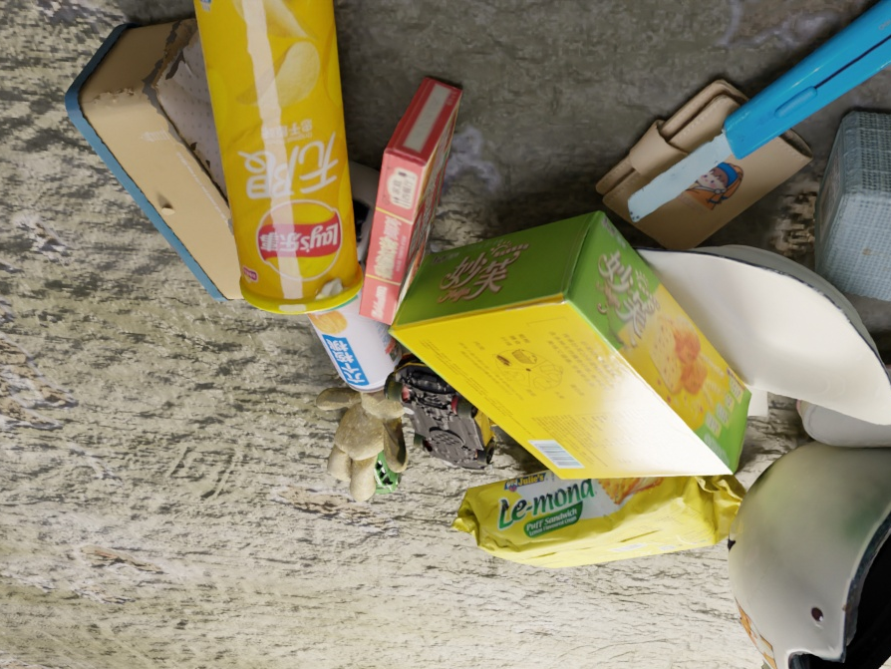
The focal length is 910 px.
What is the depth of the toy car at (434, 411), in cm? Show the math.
Edge pixels: (388, 377), (489, 464)
Actual size ~ 10.6 cm
Size in the image = sqrt((489 - 388)**2 + (464 - 377)**2) = 133 px
Distance = focal length * actual size / size in the image = 910 * 10.6 / 133 = 72.5 cm
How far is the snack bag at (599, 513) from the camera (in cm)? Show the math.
Edge pixels: (455, 517), (731, 524)
Actual size ~ 25.4 cm
Size in the image = sqrt((731 - 455)**2 + (524 - 517)**2) = 276 px
Distance = focal length * actual size / size in the image = 910 * 25.4 / 276 = 83.7 cm
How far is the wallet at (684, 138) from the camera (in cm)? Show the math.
Edge pixels: (646, 235), (792, 129)
Actual size ~ 11.2 cm
Size in the image = sqrt((792 - 646)**2 + (235 - 129)**2) = 180 px
Distance = focal length * actual size / size in the image = 910 * 11.2 / 180 = 56.6 cm
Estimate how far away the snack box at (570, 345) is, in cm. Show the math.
Edge pixels: (464, 246), (730, 473)
Actual size ~ 23.8 cm
Size in the image = sqrt((730 - 464)**2 + (473 - 246)**2) = 350 px
Distance = focal length * actual size / size in the image = 910 * 23.8 / 350 = 61.9 cm
